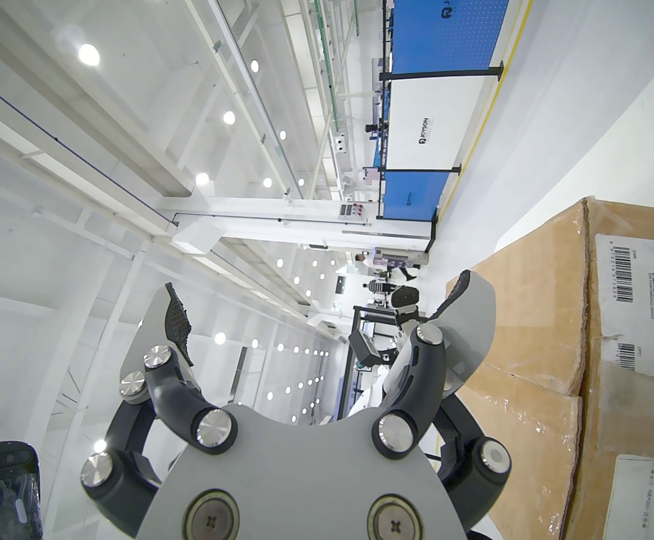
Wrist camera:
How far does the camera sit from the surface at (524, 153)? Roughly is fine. roughly 168 centimetres
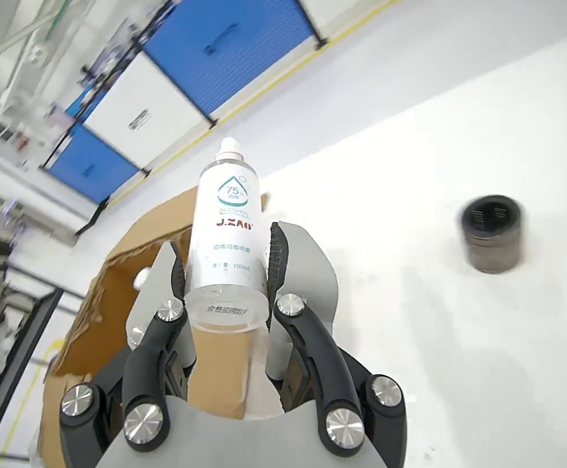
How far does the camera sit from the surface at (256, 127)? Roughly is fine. roughly 263 centimetres
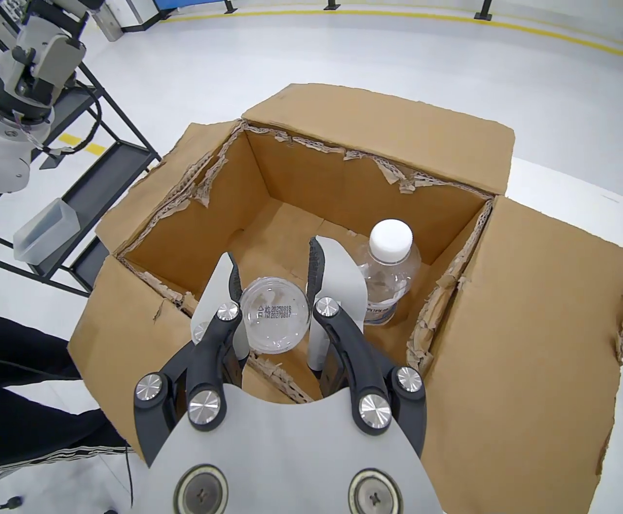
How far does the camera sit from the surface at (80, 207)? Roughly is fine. roughly 103 centimetres
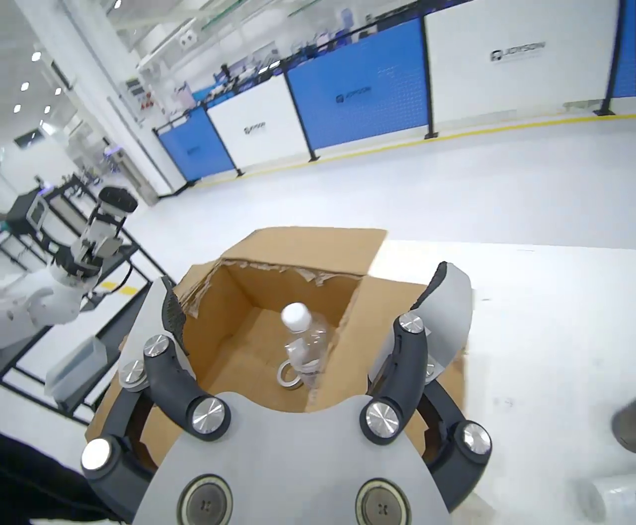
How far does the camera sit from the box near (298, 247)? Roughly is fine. roughly 43 centimetres
